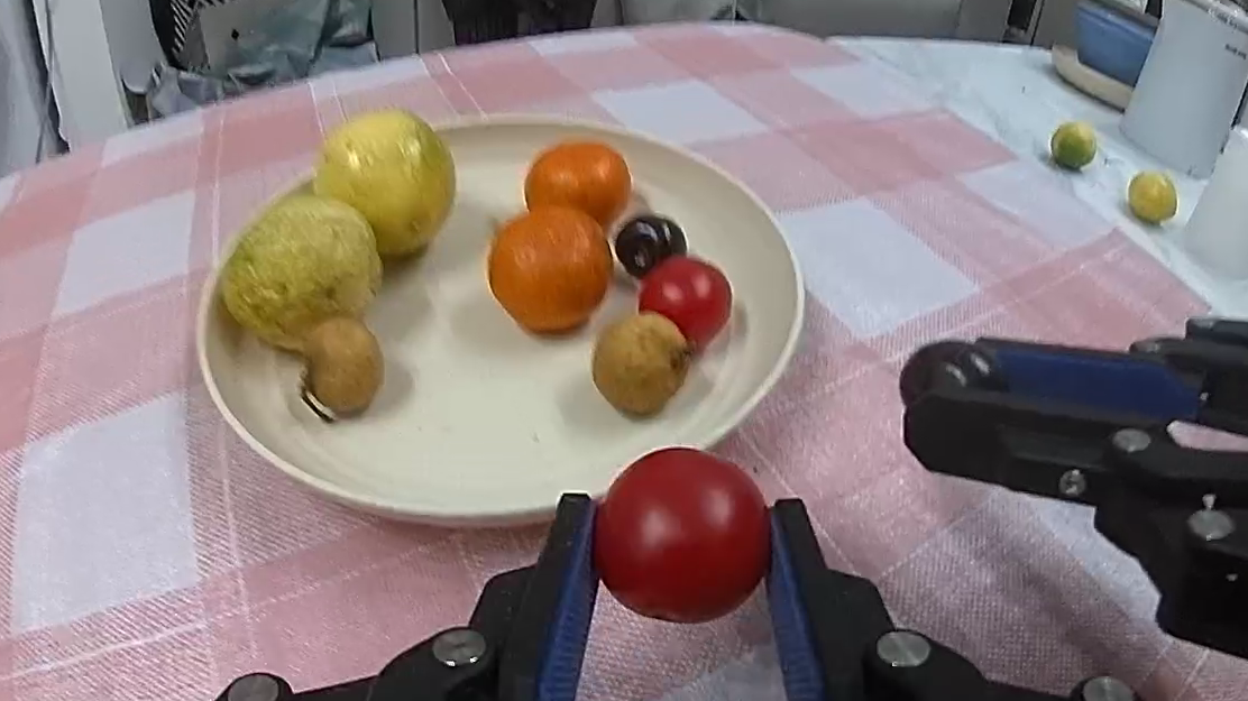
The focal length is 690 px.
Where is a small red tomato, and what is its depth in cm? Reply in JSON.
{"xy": [684, 524], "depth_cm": 11.1}
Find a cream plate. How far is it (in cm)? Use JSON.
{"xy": [489, 417], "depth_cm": 19.6}
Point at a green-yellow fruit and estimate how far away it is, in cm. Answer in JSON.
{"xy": [384, 164], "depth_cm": 21.3}
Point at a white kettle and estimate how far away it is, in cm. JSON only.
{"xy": [1213, 67], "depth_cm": 60.3}
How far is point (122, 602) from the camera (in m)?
0.134
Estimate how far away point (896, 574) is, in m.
0.172
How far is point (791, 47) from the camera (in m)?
0.474
